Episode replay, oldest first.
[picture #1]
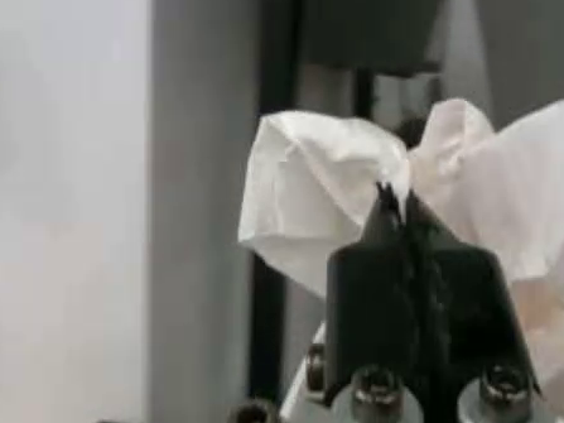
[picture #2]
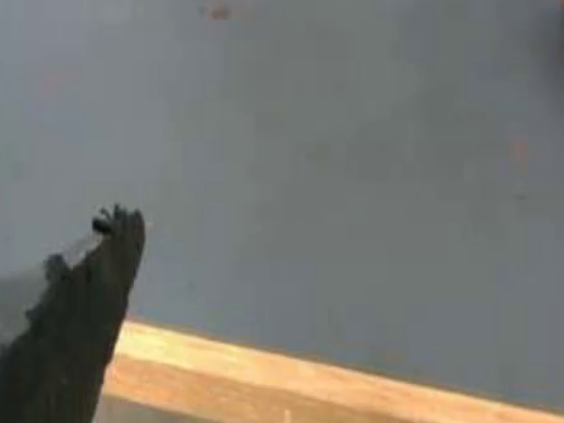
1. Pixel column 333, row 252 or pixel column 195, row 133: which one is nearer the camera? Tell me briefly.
Pixel column 333, row 252, it seems.
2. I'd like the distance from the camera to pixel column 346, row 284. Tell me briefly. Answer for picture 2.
Maybe 253 mm.
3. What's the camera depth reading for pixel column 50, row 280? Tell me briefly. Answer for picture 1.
That's 734 mm.
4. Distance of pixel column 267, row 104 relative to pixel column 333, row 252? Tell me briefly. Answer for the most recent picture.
101 mm
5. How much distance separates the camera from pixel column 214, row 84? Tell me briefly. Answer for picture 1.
Somewhere near 775 mm.
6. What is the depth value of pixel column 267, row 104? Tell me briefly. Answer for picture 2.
343 mm.
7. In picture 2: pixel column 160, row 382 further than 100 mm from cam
Yes
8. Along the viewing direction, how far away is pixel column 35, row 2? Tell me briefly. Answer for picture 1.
I'd estimate 701 mm.
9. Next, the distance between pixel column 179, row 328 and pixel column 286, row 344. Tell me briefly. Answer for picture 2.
They're about 42 mm apart.
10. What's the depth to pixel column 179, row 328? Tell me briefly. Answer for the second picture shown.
Approximately 244 mm.
